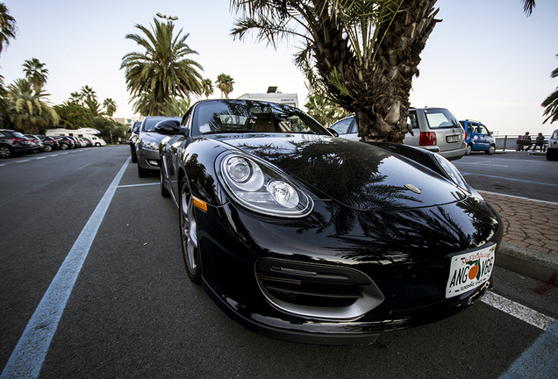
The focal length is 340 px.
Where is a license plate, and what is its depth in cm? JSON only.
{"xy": [469, 270], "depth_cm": 153.6}
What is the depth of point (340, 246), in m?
1.408
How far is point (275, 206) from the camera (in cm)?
156.6
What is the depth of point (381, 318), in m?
1.409
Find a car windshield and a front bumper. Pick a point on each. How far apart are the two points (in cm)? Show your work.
Car windshield: pixel (253, 117), depth ~ 304.9 cm
Front bumper: pixel (360, 250), depth ~ 140.9 cm
Difference across the image ~ 106.8 cm
Depth difference = 304.9 - 140.9 = 164.0 cm
Total distance = sqrt(difference across the image**2 + depth difference**2) = sqrt(106.8**2 + 164.0**2) = 195.7 cm
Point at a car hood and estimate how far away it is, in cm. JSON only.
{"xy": [350, 171], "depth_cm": 197.4}
